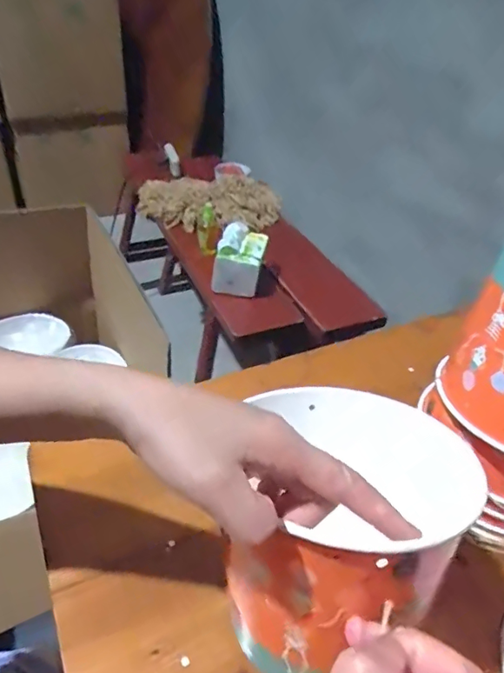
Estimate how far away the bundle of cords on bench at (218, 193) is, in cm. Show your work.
Edge pixels: (137, 205), (280, 203)
Physical size: about 39.7 cm
Size in pixels = sqrt((280 - 137)^2 + (205 - 203)^2) = 143 px
Focal length: about 500 px
Distance = focal length * physical size / size in pixels = 500 * 39.7 / 143 = 138.8 cm
